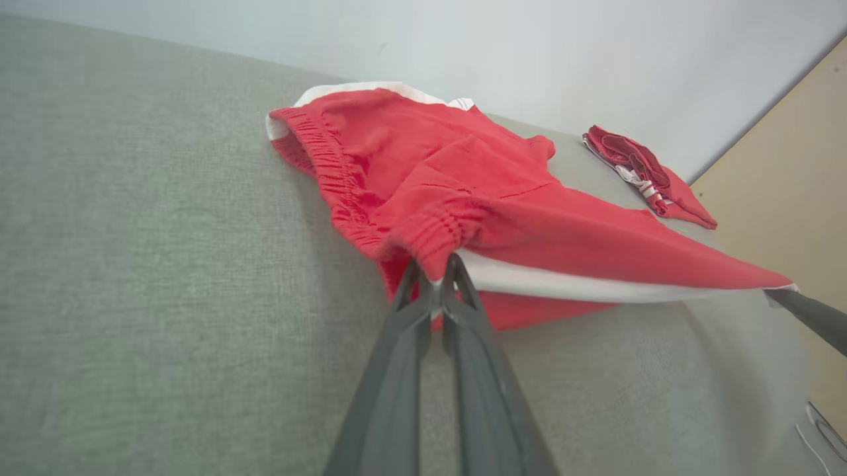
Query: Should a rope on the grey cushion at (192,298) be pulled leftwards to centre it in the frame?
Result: No
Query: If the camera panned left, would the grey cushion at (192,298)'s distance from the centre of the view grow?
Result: No
